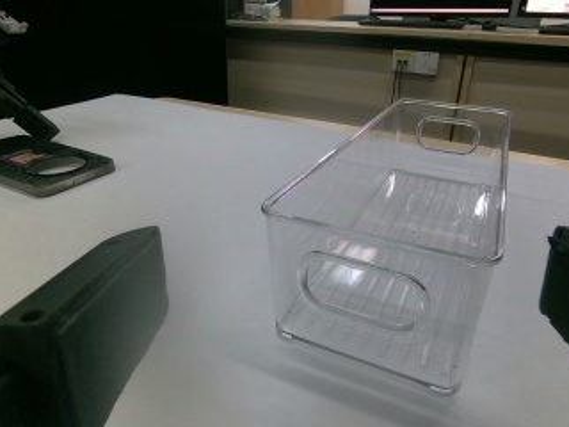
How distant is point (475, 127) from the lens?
0.334 meters

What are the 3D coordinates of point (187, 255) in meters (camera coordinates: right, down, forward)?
(-0.065, 0.029, 0.271)

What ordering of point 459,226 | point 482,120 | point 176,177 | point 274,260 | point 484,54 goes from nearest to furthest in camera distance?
point 274,260
point 459,226
point 482,120
point 176,177
point 484,54

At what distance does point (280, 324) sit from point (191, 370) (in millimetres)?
47

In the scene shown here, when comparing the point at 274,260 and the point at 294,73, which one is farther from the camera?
the point at 294,73

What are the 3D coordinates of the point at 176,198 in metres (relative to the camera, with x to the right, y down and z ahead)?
(-0.093, -0.013, 0.347)

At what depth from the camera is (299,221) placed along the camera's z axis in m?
0.161

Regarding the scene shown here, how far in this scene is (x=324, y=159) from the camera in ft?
0.704

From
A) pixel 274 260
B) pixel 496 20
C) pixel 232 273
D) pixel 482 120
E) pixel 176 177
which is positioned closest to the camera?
pixel 274 260

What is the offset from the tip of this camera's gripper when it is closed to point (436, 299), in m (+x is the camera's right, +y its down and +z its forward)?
(0.040, 0.027, 0.033)

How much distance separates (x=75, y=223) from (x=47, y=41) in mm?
828

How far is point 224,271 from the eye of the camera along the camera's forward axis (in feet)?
0.832

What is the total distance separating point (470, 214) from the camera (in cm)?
30.5

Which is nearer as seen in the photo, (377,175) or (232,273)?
(232,273)

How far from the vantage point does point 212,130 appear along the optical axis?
0.520 meters

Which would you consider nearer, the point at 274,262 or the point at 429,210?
the point at 274,262

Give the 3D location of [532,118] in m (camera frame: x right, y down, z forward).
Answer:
(0.901, -0.346, 1.323)

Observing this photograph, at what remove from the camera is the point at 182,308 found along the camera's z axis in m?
0.224

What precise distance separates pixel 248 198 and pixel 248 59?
1.565 m

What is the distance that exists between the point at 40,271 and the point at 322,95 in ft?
5.062

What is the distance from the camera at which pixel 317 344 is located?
0.631 feet

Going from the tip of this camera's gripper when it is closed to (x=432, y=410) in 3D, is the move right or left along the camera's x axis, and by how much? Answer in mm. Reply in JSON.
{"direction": "right", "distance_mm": 46}

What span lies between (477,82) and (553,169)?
1.155 m

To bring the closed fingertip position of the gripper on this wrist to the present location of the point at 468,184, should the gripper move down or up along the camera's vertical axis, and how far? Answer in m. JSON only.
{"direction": "up", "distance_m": 0.034}

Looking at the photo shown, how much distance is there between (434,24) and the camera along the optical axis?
4.906 ft

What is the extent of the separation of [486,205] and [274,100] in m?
1.570

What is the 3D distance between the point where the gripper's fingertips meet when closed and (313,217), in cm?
11.0
